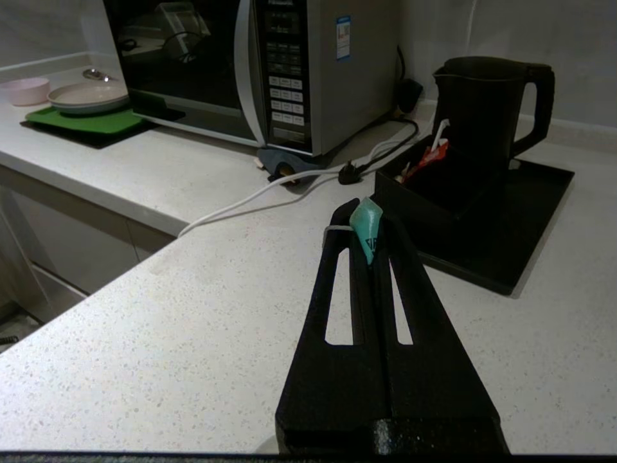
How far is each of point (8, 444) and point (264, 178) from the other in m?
0.500

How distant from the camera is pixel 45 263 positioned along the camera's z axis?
1.185 meters

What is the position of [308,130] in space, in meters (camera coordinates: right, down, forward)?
(0.002, -0.169, 0.707)

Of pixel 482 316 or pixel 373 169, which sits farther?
pixel 373 169

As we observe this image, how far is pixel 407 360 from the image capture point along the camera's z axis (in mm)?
77

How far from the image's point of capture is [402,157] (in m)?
0.579

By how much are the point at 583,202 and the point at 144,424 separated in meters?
0.665

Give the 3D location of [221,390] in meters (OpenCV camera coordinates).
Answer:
(-0.080, 0.147, 0.390)

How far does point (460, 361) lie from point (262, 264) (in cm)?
47.1

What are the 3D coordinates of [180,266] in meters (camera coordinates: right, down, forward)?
(-0.162, 0.045, 0.546)

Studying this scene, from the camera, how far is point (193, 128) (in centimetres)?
85.7

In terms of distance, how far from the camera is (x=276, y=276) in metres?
0.520

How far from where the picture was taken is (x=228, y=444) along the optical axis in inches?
13.63

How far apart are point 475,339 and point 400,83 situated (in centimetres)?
67.5

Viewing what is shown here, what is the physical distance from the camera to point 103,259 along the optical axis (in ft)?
3.060

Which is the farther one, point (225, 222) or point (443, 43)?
point (443, 43)

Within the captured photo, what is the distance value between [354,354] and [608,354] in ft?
1.463

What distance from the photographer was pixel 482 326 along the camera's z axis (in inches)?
17.31

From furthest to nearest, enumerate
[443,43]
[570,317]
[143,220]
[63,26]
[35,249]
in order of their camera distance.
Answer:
[63,26]
[35,249]
[443,43]
[143,220]
[570,317]

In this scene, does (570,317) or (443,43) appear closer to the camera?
(570,317)

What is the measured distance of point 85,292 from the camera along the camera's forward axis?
43.91 inches

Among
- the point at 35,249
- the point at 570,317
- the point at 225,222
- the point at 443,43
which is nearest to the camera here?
the point at 570,317

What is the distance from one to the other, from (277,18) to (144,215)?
373 millimetres
